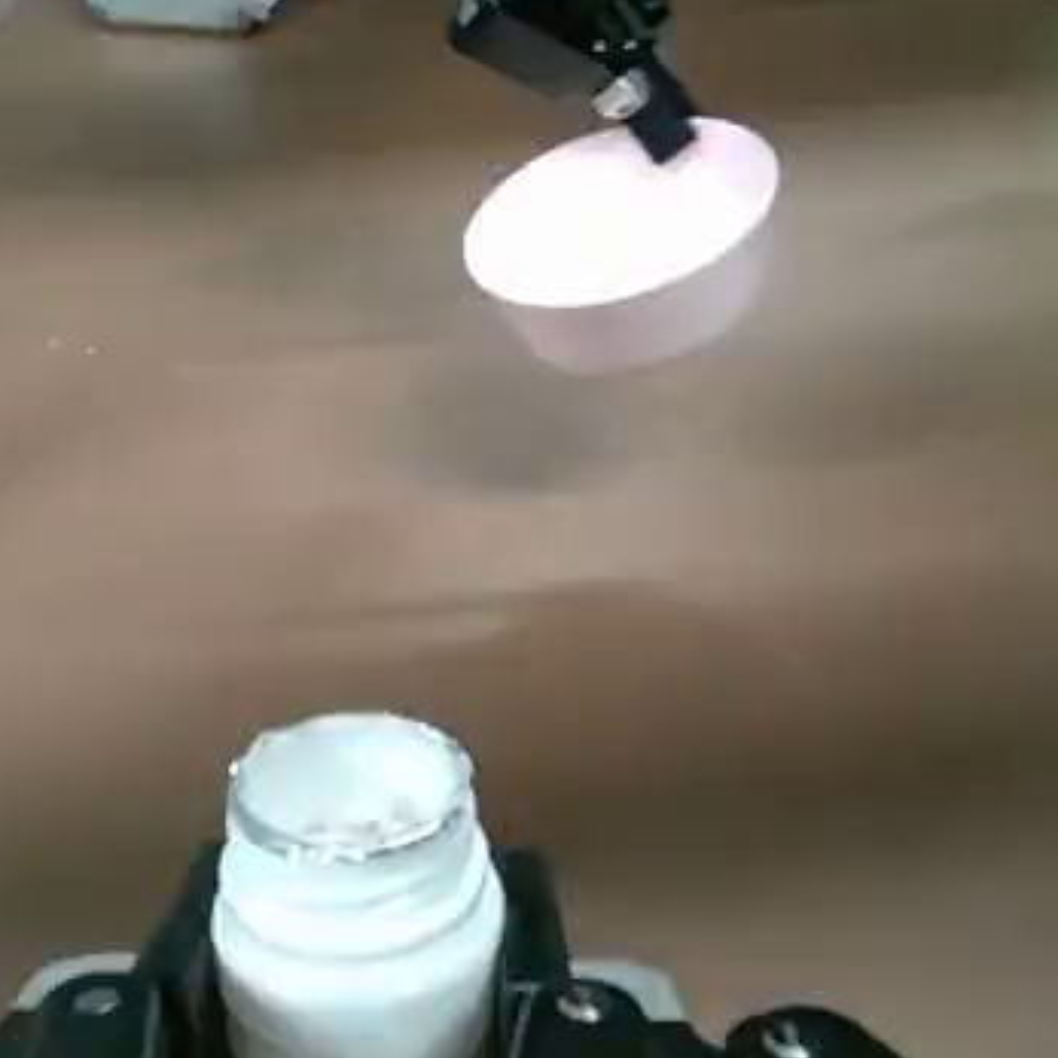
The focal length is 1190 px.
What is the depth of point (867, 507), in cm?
53.4
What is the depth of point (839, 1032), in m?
0.102
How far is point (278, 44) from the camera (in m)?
0.980
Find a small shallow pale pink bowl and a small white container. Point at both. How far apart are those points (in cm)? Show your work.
Small shallow pale pink bowl: pixel (620, 260), depth ≈ 42.2 cm
Small white container: pixel (361, 913), depth ≈ 12.0 cm
Offset across the image ≈ 15.1 cm
Depth offset = 42.2 − 12.0 = 30.2 cm
Distance = √(offset across the image² + depth offset²) = √(15.1² + 30.2²) = 33.8 cm
